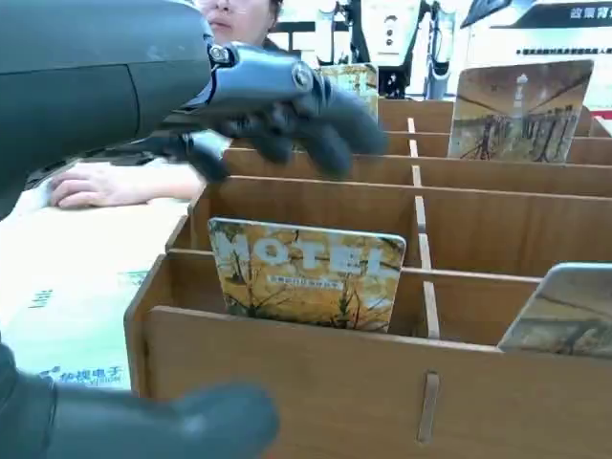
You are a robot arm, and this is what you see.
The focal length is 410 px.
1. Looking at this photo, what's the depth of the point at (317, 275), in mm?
120
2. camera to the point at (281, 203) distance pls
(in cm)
19.6
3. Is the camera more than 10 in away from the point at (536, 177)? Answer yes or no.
No
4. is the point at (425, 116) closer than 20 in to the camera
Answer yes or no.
Yes
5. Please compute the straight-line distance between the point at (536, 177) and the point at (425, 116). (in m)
0.074
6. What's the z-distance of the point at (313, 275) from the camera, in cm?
12.0
